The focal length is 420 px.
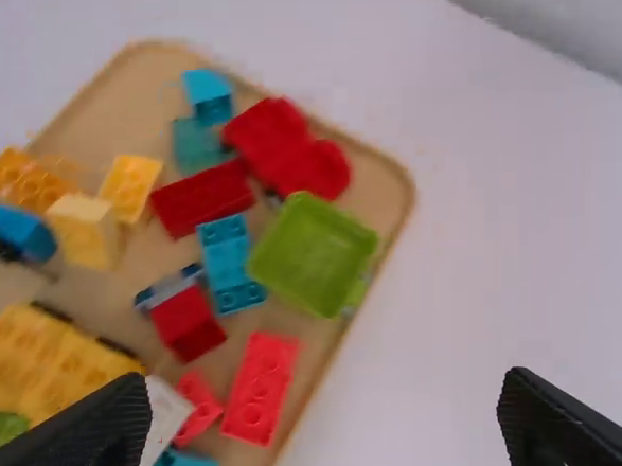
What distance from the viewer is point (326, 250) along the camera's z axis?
0.907 feet

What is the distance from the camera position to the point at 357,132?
13.55 inches

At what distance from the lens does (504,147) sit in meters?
0.347

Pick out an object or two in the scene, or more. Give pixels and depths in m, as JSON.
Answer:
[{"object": "blue studded brick", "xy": [228, 263], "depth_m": 0.278}, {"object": "pale yellow block", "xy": [90, 240], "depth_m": 0.275}, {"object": "dark red brick", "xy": [200, 197], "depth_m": 0.291}, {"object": "open green plastic box", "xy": [313, 255], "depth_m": 0.276}, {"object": "long red studded brick", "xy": [263, 388], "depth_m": 0.257}, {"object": "flatter yellow studded brick", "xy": [130, 185], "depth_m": 0.297}]

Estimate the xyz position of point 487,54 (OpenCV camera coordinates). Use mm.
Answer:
(165, -166, 382)

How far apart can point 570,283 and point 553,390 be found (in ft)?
0.906

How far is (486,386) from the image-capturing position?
27.8 centimetres

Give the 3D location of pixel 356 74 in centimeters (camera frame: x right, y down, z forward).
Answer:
(4.0, -13.9, 36.5)

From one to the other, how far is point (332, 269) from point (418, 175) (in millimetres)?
118

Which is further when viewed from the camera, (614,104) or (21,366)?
(614,104)

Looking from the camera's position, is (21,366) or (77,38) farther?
(77,38)

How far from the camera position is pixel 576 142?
1.157 ft

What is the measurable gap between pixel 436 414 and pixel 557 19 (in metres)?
0.366

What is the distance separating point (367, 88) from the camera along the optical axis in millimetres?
360

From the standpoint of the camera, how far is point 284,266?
0.270m

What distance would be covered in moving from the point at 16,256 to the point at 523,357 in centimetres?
35.8

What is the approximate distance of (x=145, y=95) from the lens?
34.5 cm

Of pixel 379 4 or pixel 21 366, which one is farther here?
pixel 379 4
